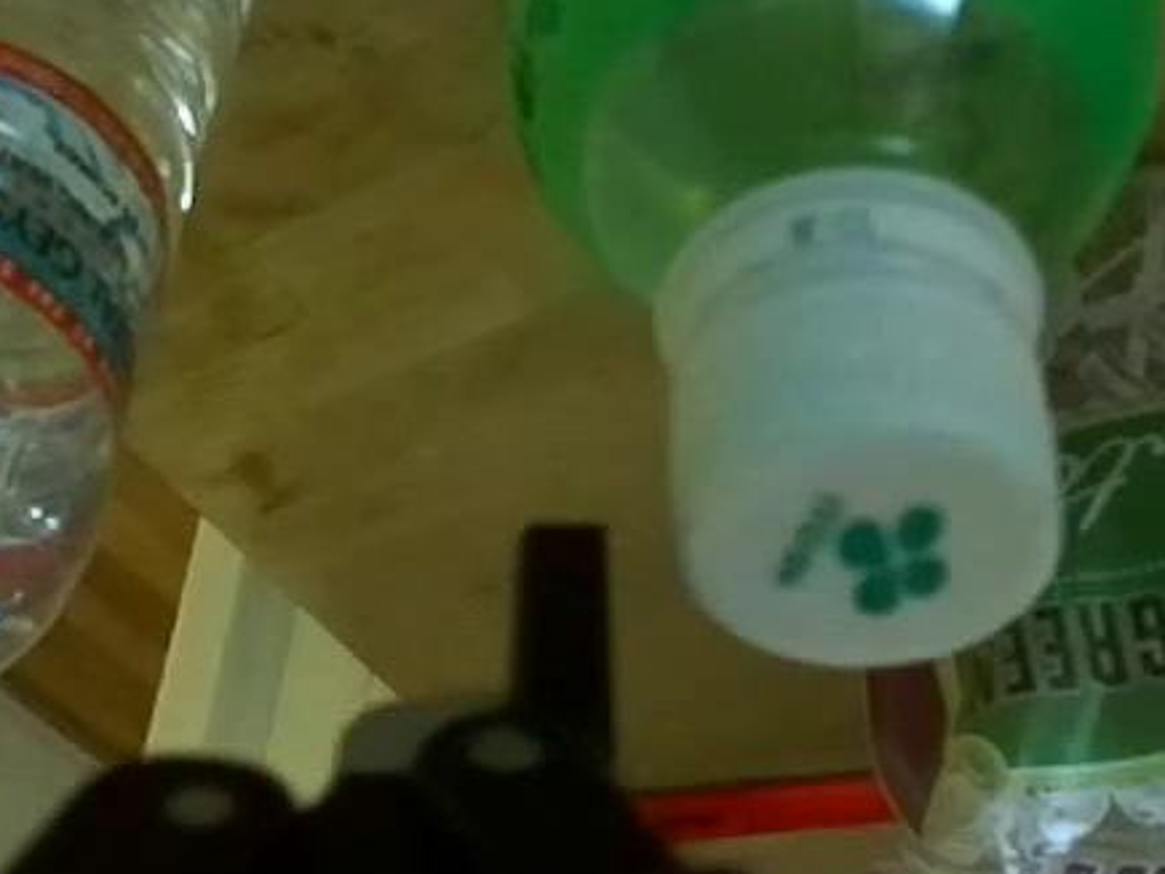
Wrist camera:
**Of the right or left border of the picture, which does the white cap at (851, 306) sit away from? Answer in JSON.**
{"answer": "left"}

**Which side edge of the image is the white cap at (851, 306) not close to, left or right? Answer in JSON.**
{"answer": "left"}

